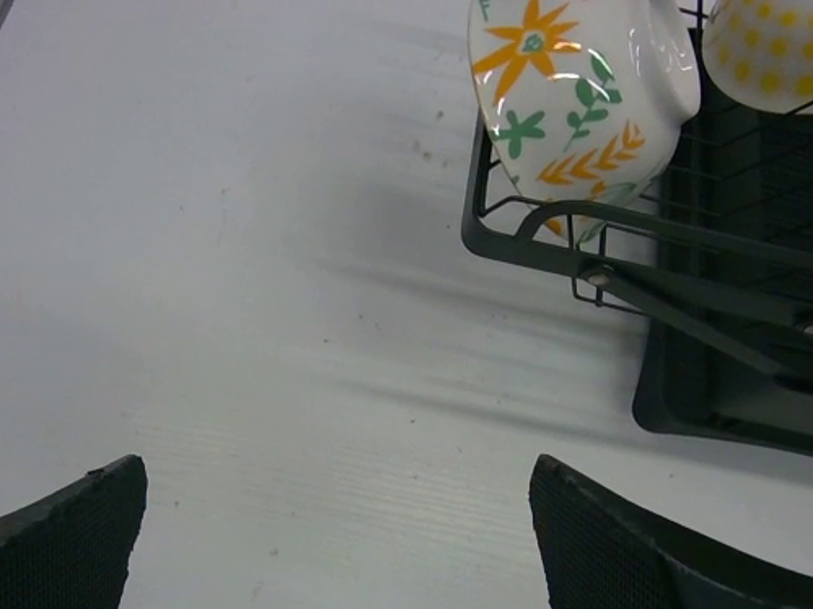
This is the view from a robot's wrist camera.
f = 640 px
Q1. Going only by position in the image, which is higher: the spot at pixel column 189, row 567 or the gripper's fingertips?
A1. The gripper's fingertips.

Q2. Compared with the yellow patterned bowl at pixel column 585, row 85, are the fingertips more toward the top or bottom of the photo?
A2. Bottom.

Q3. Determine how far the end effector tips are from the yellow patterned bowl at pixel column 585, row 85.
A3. 180 millimetres.

